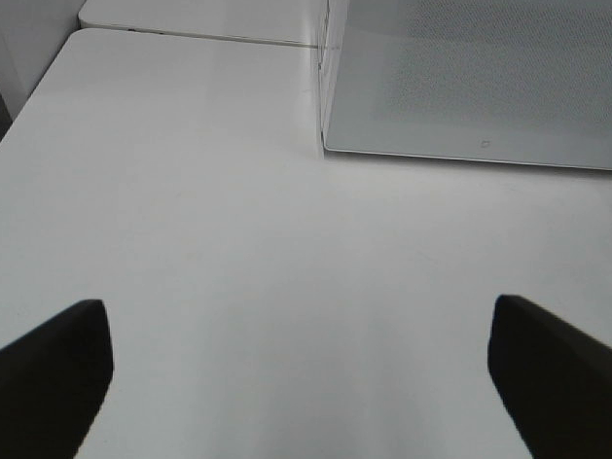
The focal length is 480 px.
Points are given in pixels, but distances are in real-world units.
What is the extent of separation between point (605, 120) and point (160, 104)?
1.609ft

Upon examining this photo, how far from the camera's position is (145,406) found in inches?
13.92

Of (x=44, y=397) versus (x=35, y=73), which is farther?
(x=35, y=73)

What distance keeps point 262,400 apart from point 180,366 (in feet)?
0.224

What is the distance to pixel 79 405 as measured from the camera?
106mm

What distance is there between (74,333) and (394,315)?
0.346 meters

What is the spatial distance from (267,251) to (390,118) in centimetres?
18.6

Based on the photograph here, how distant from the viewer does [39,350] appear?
9.2 cm

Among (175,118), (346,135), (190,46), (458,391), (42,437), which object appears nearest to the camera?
(42,437)

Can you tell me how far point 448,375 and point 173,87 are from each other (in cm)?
45.9

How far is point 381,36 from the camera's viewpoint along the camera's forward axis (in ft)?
1.376

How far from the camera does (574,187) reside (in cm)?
54.1

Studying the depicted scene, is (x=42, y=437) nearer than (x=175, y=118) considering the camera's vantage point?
Yes

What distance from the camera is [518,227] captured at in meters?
0.497

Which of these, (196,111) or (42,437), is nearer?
(42,437)

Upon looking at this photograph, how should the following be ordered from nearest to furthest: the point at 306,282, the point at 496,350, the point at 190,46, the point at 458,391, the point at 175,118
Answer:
the point at 496,350 → the point at 458,391 → the point at 306,282 → the point at 175,118 → the point at 190,46

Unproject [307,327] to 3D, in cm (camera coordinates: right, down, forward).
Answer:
(0.2, 8.2, 40.6)

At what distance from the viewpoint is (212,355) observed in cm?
38.3

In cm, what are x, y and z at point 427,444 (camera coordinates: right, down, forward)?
(8.7, 15.4, 35.5)

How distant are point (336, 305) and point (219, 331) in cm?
10.1

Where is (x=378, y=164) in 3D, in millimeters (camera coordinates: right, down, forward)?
(81, -73, 539)

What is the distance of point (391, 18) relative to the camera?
1.336 ft

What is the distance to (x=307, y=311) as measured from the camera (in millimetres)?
415
